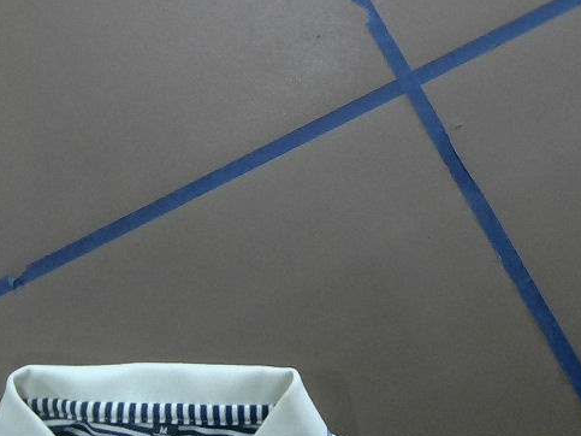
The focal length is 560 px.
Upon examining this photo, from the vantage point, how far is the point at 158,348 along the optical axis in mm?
319

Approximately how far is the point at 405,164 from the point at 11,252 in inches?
9.62

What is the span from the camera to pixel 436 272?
31.1cm

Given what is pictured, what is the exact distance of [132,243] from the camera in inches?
13.00

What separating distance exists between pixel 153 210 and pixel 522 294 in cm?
21.4

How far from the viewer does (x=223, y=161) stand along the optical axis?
33.4 centimetres

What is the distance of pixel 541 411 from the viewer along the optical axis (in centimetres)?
29.4

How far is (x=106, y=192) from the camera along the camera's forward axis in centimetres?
33.7

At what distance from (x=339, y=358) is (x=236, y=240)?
0.290 ft

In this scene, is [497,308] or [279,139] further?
[279,139]

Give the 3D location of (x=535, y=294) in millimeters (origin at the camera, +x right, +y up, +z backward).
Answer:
(131, -41, -304)

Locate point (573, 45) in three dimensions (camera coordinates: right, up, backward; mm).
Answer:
(163, 100, -326)

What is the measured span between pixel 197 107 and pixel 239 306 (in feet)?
0.408

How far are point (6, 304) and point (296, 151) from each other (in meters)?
0.198

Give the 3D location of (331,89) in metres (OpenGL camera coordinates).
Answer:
(0.025, 0.077, -0.335)

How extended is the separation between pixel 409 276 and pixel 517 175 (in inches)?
3.27

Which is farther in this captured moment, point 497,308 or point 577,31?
point 577,31

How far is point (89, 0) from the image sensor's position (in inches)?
14.26

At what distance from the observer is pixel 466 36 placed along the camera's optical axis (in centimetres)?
33.2

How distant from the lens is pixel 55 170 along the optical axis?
34.3 cm
